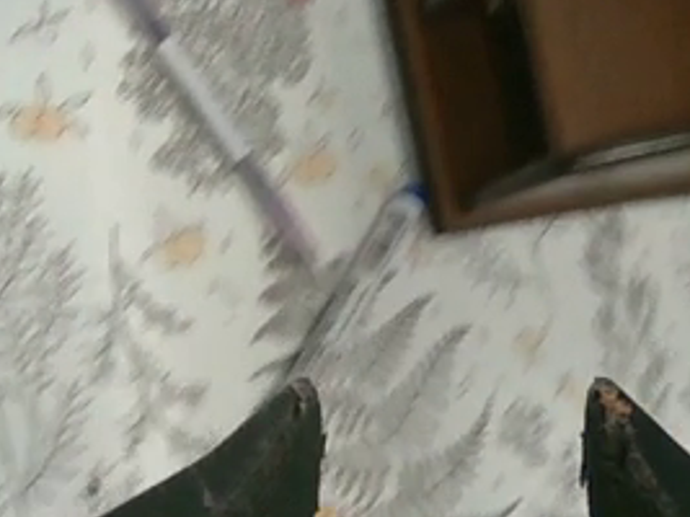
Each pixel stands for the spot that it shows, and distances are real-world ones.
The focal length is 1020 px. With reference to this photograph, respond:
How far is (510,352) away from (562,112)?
11.7 cm

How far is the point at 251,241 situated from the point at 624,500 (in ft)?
0.908

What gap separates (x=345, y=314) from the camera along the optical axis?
0.378 meters

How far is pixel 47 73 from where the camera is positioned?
356mm

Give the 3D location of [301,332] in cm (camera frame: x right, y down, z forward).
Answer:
(-1.5, 2.7, 37.4)

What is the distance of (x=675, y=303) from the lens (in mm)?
436

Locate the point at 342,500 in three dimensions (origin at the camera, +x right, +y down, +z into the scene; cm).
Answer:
(0.0, 8.8, 37.0)

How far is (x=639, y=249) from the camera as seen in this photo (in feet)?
1.420

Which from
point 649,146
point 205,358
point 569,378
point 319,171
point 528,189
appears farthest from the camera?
point 569,378

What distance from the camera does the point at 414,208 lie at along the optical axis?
386 millimetres

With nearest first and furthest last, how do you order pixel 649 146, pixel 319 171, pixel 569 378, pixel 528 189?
pixel 649 146
pixel 528 189
pixel 319 171
pixel 569 378

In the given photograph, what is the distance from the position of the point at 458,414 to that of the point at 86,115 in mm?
174

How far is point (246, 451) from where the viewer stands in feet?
0.384

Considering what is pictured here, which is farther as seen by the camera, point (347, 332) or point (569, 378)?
point (569, 378)

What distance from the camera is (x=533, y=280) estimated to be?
41.2 centimetres

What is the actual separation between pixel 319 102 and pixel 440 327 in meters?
0.098

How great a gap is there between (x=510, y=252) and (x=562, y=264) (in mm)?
25

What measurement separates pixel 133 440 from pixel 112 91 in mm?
120

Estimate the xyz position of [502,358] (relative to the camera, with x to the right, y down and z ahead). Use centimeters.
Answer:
(6.3, 4.0, 40.1)

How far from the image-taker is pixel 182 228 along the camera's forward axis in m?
0.364

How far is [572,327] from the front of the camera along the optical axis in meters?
0.415

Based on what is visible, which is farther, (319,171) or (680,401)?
(680,401)

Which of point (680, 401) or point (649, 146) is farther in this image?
point (680, 401)
